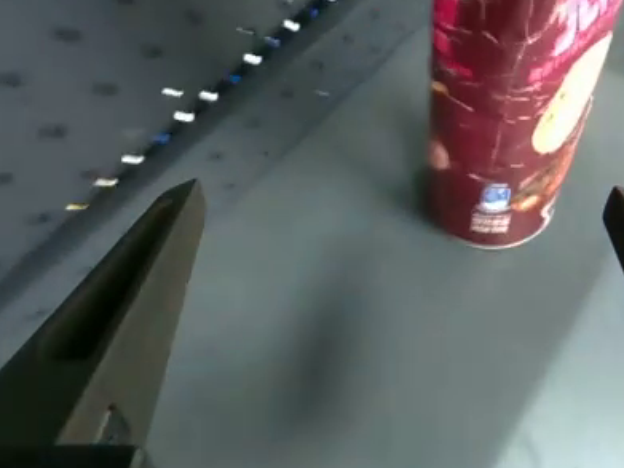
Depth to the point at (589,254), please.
about 237mm
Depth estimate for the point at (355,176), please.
about 278mm
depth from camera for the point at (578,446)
about 197mm
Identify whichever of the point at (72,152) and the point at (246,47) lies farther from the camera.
the point at (246,47)
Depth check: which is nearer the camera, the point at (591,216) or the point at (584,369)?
the point at (584,369)
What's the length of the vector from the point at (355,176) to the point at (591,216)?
about 121mm
